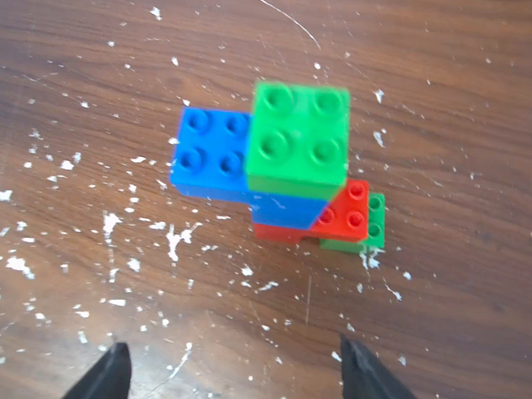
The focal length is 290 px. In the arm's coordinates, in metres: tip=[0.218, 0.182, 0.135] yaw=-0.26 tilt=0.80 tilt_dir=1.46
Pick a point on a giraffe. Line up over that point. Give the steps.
Giraffe: at (291, 169)
Going straight down, the gripper lands at: (254, 328)
Error right in the image ≈ 0.022 m
Error up in the image ≈ 0.056 m
Image right, in the arm's axes = (cos(yaw), sin(yaw)) = (cos(-0.26), sin(-0.26)) = (0.966, -0.257)
Image up, in the arm's axes = (-sin(yaw), cos(yaw)) = (0.257, 0.966)
Move = error right × image right + error up × image up = 0.022 × (0.966, -0.257) + 0.056 × (0.257, 0.966) = (0.036, 0.048) m
New position = tip + move = (0.218, 0.182) + (0.036, 0.048) = (0.254, 0.230) m
Distance to move = √(0.036² + 0.048²) = 0.060 m
Lined up already (within 0.02 m)? 0.060 ≥ 0.02, so no
